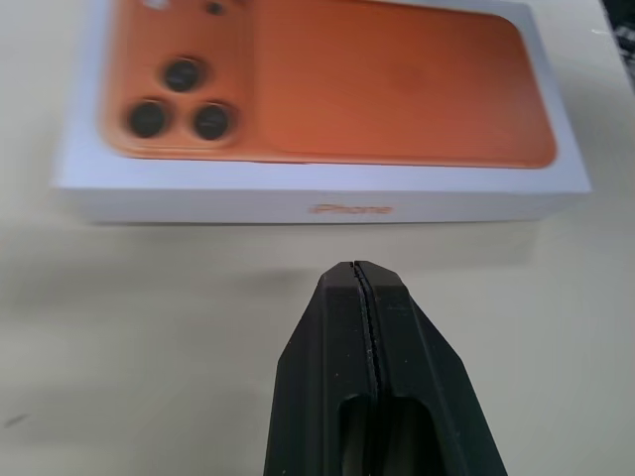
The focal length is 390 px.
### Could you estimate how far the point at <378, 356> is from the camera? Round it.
Roughly 0.06 meters.

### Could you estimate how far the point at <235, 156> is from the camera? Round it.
Roughly 0.12 meters.

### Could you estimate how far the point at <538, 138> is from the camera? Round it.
Roughly 0.15 meters.

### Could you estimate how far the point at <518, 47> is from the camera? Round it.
Roughly 0.16 meters.

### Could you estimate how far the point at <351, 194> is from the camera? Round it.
Roughly 0.12 meters.

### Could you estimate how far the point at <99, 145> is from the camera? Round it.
Roughly 0.11 meters.

